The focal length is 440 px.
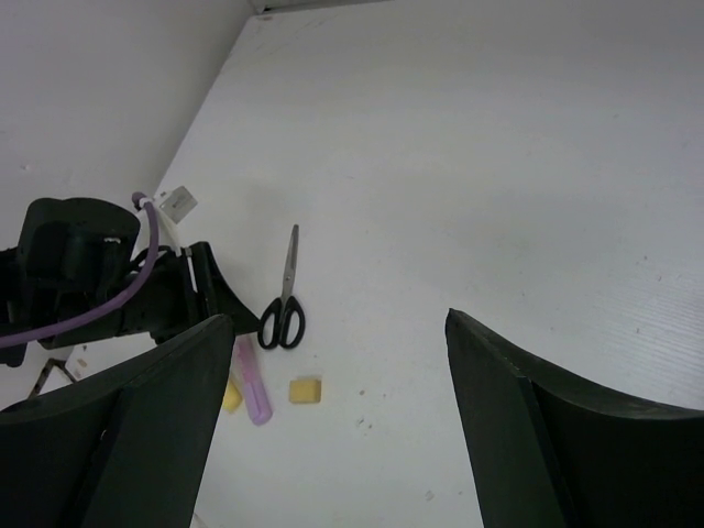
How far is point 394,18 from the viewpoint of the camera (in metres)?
0.587

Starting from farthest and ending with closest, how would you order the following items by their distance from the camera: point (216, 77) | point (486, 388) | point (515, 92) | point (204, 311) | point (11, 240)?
point (216, 77) > point (11, 240) > point (515, 92) > point (204, 311) > point (486, 388)

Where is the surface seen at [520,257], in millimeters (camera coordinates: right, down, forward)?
(150, -8, 390)

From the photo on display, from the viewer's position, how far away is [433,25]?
0.544 meters

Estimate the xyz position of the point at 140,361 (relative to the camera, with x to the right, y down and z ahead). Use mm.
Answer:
(-50, 22, 100)

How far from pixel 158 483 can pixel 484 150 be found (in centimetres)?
42.8

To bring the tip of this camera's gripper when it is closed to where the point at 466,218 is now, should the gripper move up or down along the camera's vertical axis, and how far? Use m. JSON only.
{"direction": "up", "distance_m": 0.068}

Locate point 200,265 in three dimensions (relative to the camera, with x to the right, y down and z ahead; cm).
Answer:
(-15.0, -0.2, 42.5)

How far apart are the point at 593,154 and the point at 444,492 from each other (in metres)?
0.321

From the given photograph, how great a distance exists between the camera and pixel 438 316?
411 mm

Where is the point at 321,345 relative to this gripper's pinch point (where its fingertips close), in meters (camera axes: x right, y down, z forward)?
(-0.030, 0.065, 0.317)

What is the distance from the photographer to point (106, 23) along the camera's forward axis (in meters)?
0.661

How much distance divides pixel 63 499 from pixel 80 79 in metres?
0.771

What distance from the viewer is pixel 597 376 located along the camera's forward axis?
329 mm

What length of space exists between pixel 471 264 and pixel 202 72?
650 mm

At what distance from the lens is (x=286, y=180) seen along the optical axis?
583 mm

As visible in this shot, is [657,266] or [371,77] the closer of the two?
[657,266]

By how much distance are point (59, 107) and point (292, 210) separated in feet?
1.342

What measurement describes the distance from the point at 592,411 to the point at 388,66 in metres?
0.569

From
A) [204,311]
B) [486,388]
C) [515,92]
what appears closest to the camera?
[486,388]

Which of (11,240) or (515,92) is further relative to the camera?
(11,240)

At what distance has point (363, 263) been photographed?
1.558 feet

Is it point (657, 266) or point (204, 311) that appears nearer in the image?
point (657, 266)

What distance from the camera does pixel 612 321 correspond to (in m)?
0.336

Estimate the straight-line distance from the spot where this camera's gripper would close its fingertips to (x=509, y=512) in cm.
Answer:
7.7

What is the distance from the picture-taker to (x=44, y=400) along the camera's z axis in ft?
0.257

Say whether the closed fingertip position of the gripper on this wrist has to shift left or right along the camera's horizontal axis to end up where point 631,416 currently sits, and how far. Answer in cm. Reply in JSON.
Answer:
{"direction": "right", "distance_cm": 4.2}
